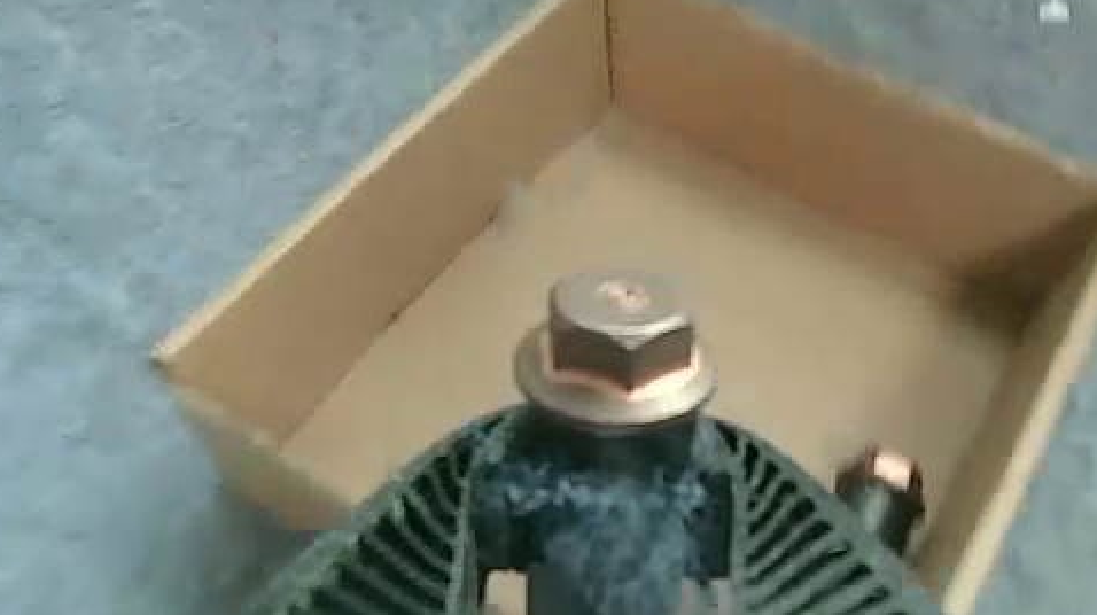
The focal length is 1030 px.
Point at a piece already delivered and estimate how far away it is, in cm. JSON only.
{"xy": [880, 480], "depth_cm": 22.3}
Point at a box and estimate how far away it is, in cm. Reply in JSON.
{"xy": [382, 198], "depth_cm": 23.6}
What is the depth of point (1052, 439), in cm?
25.4
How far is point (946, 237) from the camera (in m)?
0.279
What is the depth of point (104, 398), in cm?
25.0
